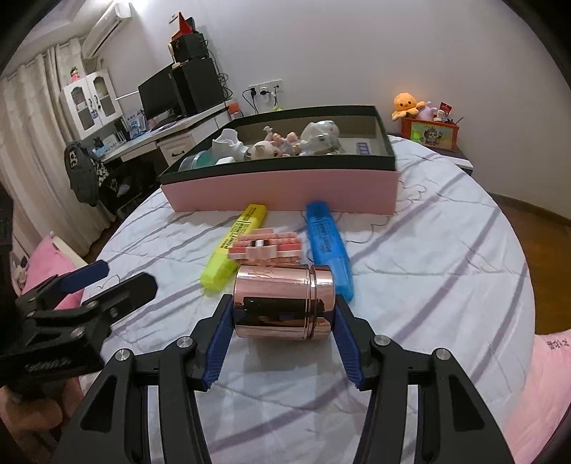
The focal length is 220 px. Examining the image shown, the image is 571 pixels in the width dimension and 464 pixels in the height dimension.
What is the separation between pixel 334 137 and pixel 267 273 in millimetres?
232

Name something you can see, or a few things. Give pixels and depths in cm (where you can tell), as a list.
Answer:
- blue highlighter (328, 246): 15.6 cm
- pink block model (266, 248): 13.8 cm
- shiny rose-gold metal canister (284, 300): 10.0 cm
- yellow highlighter (221, 262): 17.3 cm
- pink pillow (46, 271)

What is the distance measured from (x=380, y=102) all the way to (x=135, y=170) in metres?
1.961

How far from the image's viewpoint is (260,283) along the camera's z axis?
103mm

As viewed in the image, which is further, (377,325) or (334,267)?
(334,267)

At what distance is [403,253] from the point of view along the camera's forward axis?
15.2 centimetres

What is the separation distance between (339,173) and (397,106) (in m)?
1.115

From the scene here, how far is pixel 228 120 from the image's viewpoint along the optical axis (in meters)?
1.266

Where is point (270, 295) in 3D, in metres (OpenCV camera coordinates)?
(-0.005, 0.024, 0.101)

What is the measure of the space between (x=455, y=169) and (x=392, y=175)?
162 millimetres

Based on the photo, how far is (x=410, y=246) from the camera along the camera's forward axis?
0.155 meters

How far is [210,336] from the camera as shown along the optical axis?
77mm

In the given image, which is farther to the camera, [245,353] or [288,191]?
[288,191]

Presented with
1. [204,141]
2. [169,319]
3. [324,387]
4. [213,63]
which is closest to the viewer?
[324,387]

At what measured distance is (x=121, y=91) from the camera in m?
1.397

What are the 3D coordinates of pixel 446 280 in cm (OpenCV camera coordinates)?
(12.0, 2.6, 12.5)

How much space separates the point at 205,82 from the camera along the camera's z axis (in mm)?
1044

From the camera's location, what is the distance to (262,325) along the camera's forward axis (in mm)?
102
